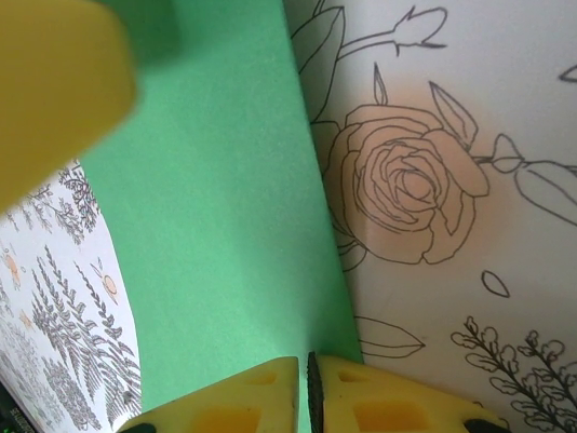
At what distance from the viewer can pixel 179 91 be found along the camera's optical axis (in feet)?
0.311

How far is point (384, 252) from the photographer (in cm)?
7.1

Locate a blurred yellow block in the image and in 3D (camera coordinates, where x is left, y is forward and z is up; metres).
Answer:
[21, 95], at (0.030, 0.048, 0.014)

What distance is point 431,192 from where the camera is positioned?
0.062m

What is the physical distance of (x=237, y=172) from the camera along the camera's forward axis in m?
0.092

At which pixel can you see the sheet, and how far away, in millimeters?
(225, 203), 97 millimeters

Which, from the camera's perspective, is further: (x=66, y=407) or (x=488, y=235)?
(x=66, y=407)

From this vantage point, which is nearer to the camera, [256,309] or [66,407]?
[256,309]

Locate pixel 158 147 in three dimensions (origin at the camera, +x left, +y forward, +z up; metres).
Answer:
(0.033, 0.108, 0.018)

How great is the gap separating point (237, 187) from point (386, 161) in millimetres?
38

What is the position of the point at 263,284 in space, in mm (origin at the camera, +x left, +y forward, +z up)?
(6, 98, -16)

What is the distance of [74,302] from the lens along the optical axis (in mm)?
191

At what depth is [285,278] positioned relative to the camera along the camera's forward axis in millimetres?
92

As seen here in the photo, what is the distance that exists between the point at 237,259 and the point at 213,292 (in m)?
0.017

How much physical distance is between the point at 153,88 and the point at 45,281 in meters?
0.153

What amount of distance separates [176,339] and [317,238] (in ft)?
0.259

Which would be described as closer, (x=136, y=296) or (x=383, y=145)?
(x=383, y=145)

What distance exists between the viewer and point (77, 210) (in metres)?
0.153

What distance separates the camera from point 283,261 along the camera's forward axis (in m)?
0.090
